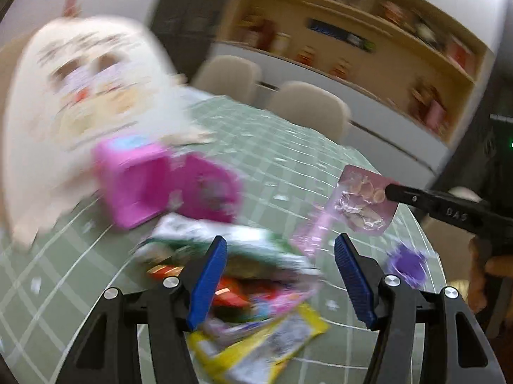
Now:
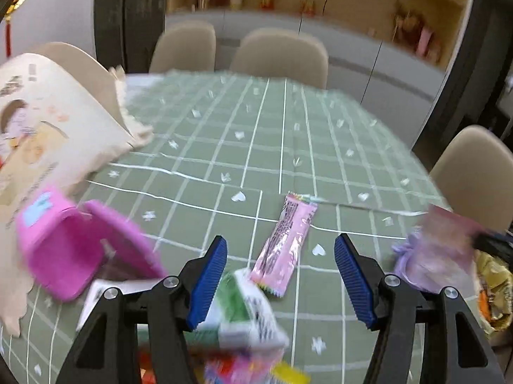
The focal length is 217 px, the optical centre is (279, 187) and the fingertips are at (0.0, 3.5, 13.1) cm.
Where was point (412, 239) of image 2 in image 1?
[402, 248]
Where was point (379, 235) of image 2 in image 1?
[376, 247]
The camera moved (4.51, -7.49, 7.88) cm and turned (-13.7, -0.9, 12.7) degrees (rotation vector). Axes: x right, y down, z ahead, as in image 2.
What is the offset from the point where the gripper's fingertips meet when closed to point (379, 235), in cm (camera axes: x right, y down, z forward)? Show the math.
Same point in image 1: (376, 247)
Lens distortion: noticeable, but triangulation still works here
Corrected for the turn = (376, 247) rotated by (13.7, 0.9, -12.7) degrees = (383, 172)
Disparity in y = 172 - 235 = -63 px
Pixels from centre = 172 - 187 = -15 px
Depth = (focal length * move down - pixels from centre * move ahead) / disparity = (217 * (-7.49) - (-15) * 7.88) / (-63) = (-1625.33 - (-118.2)) / (-63) = -1507.13 / (-63) = 23.9 cm
Right of the camera ≈ 12.0 cm
Down from the camera ≈ 5.9 cm
From the fingertips = (right, down, depth) - fingertips = (12.0, 5.9, 23.9) - (0.0, 3.5, 13.1) = (12.0, 2.4, 10.8) cm
Between the fingers? no
